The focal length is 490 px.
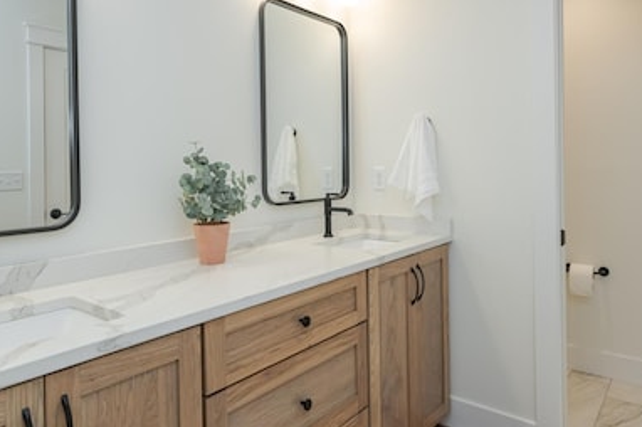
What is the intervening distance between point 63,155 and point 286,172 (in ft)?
3.27

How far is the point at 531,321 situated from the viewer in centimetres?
214

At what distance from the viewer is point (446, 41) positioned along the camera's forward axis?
2.22 meters

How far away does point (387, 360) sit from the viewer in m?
1.90

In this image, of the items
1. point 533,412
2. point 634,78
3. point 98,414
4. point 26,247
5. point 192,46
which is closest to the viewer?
point 98,414

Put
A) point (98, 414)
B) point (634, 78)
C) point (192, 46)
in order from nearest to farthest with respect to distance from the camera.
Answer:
point (98, 414) → point (192, 46) → point (634, 78)

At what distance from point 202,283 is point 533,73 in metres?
1.55

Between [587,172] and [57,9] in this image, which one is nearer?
[57,9]

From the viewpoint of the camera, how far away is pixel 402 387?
2001 millimetres

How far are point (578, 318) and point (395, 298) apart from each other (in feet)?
5.37

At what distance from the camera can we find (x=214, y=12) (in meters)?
1.85

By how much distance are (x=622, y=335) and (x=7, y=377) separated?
300 cm

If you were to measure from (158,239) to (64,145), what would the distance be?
451mm

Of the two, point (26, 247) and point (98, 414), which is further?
point (26, 247)

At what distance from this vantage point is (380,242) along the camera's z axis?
7.81 feet

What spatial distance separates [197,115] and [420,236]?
46.7 inches

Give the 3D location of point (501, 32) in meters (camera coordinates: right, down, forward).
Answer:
(0.78, -0.79, 2.07)

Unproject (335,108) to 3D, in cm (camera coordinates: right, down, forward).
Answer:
(7, -55, 249)

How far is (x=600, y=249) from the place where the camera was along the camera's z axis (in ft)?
9.42

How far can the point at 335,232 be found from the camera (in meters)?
2.46

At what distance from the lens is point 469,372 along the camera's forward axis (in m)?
2.34

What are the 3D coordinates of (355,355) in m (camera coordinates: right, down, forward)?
(0.12, 0.48, 1.74)
